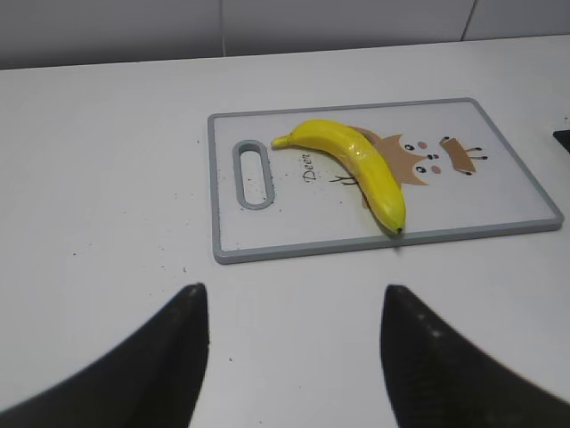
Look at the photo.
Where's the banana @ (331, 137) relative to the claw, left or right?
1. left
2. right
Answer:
2. right
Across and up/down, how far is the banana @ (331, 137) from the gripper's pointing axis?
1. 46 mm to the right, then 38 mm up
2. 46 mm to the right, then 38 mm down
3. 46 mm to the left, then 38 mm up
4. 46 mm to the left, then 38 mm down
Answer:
2. 46 mm to the right, then 38 mm down
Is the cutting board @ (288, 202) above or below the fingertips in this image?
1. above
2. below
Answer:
1. above
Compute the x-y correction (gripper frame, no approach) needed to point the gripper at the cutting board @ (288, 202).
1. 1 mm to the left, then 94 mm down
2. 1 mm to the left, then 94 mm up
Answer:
1. 1 mm to the left, then 94 mm down
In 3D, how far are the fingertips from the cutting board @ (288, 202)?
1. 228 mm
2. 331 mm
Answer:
2. 331 mm
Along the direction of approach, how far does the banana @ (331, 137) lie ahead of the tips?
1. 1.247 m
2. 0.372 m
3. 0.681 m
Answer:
2. 0.372 m
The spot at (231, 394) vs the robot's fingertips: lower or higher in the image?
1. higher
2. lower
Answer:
2. lower
